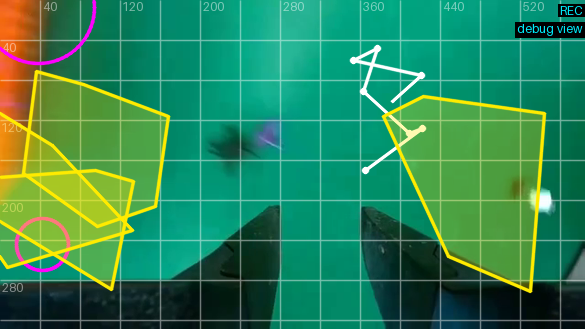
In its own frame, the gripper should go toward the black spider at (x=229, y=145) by 5.5 centimeters to the left and 0.0 centimeters up.
